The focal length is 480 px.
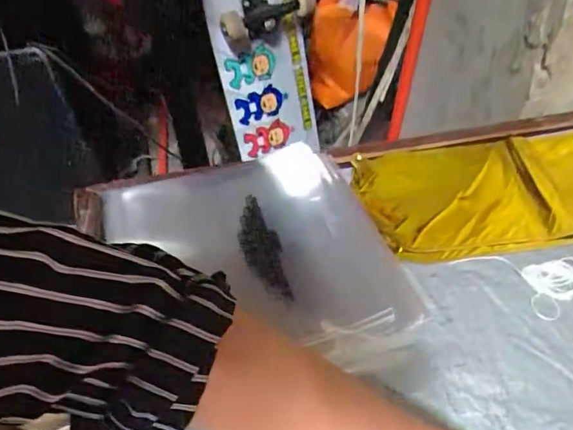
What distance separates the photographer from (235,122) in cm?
106.4

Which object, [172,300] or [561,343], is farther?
[561,343]

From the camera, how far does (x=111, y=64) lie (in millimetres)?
1054

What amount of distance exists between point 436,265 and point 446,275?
0.49 inches

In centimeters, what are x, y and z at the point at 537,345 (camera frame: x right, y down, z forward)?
(19.5, 10.2, 36.9)

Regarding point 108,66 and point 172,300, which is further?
point 108,66

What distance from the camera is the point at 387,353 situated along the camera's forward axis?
0.361 m

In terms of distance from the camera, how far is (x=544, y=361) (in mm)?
360

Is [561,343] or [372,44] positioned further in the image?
[372,44]

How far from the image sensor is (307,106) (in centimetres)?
115.0

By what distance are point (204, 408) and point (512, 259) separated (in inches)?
11.92

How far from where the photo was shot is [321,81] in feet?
4.360

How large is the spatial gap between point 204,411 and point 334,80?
3.823 ft

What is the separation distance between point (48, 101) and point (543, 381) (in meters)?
0.884

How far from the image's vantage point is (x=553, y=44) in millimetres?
509

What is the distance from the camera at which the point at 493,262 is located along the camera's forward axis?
0.423m

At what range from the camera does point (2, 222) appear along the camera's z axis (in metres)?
0.238

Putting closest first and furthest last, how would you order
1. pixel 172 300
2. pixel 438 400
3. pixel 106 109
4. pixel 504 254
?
pixel 172 300
pixel 438 400
pixel 504 254
pixel 106 109

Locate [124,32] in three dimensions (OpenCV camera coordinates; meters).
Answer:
(-0.313, -0.346, 0.986)

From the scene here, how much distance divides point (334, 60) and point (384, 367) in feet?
3.472

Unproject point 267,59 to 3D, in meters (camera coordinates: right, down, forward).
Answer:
(-0.040, -0.313, 1.046)

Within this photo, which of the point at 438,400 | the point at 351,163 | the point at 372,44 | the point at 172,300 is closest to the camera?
the point at 172,300

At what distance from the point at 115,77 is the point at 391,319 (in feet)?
3.080
